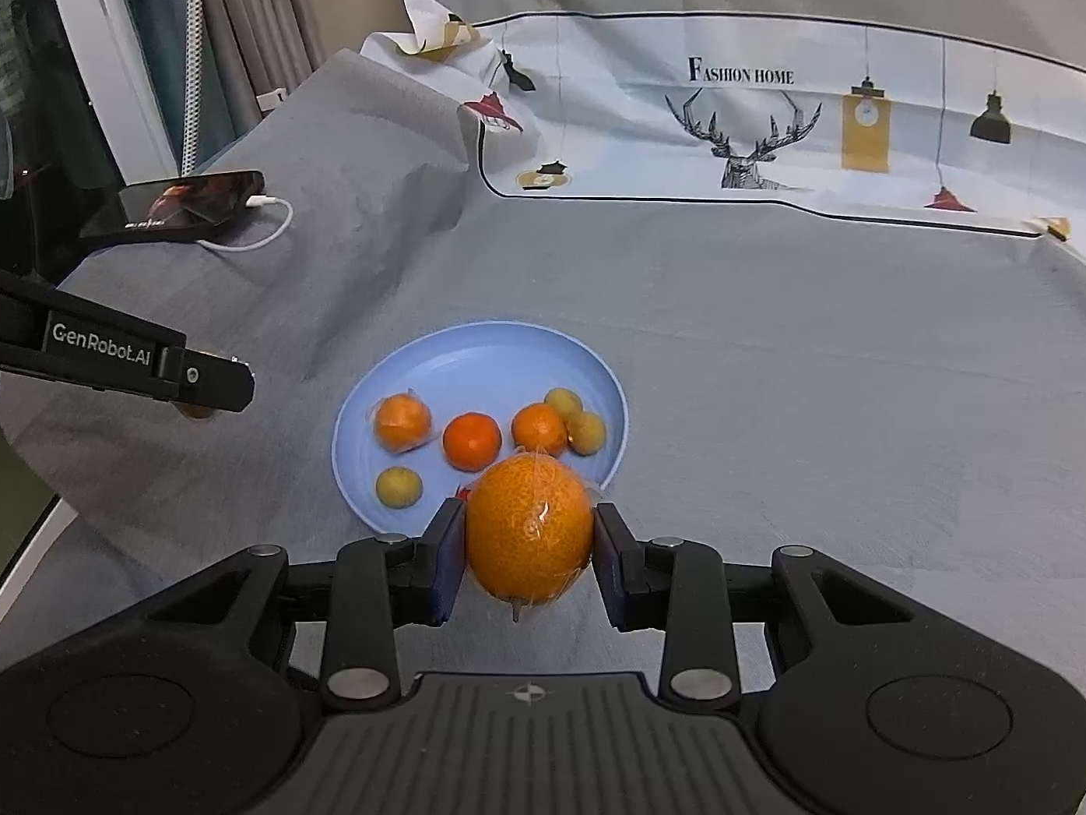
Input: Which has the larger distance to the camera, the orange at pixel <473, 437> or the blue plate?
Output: The blue plate
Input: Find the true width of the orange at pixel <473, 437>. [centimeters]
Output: Approximately 4 cm
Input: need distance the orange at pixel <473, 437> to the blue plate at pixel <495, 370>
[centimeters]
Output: Approximately 8 cm
